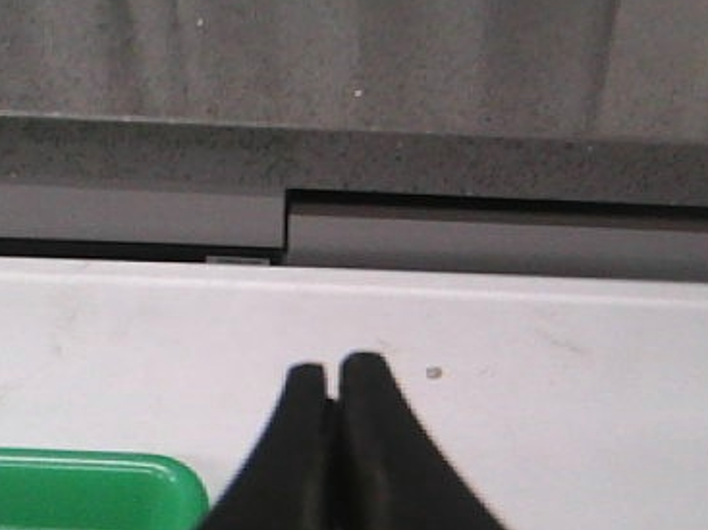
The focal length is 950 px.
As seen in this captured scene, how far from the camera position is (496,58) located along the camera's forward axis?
0.62 meters

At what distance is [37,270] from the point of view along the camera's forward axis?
0.57 metres

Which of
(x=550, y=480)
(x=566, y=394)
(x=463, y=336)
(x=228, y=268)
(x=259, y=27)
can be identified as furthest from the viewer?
(x=259, y=27)

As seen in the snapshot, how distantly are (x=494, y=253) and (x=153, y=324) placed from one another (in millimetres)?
209

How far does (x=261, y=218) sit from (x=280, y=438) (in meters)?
0.48

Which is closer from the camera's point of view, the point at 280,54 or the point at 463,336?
the point at 463,336

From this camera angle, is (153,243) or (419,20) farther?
(419,20)

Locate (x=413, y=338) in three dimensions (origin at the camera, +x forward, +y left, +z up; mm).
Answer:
(529, -33, -40)

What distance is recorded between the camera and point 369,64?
1.995ft

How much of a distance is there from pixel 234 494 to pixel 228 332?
1.460 ft

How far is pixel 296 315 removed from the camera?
54.2 cm

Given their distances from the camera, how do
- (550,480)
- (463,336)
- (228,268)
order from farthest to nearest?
(228,268) > (463,336) > (550,480)

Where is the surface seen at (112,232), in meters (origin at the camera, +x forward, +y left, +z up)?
(0.583, 0.149, 0.020)

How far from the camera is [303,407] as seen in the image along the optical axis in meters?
0.10

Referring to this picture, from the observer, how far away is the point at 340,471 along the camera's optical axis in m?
0.09

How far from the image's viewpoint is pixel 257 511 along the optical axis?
82mm

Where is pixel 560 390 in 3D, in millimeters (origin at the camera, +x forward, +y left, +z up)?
(500, -105, -63)

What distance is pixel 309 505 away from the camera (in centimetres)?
8.3

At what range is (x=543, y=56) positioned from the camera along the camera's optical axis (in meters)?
0.63

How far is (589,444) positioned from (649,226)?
0.541 ft

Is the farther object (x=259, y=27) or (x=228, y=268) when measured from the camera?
(x=259, y=27)

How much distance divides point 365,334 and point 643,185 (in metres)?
0.18

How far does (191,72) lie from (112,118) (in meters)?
0.08
